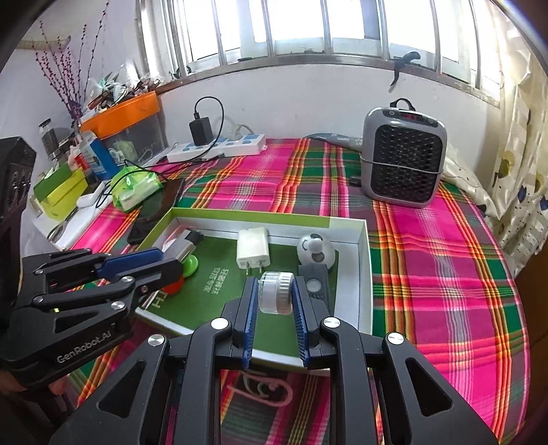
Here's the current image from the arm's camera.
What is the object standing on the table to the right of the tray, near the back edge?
A grey boxy heater or speaker
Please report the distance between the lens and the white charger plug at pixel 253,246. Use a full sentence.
The camera is separated from the white charger plug at pixel 253,246 by 20.8 cm.
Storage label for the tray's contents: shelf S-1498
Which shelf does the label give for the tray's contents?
The label gives shelf S-1498.
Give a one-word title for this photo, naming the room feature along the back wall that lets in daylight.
Windows
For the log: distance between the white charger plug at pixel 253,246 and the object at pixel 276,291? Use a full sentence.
The direct distance between the white charger plug at pixel 253,246 and the object at pixel 276,291 works out to 10.0 cm.
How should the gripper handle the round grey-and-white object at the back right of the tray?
Grip it gently around its sides and lift it straight up so it doesn't knock the things next to it.
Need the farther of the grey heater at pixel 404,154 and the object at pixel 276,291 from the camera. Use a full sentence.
Between the grey heater at pixel 404,154 and the object at pixel 276,291, the one lying at greater depth is the grey heater.
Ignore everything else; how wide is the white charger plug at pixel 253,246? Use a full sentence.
The span of the white charger plug at pixel 253,246 from edge to edge is 3.2 cm.
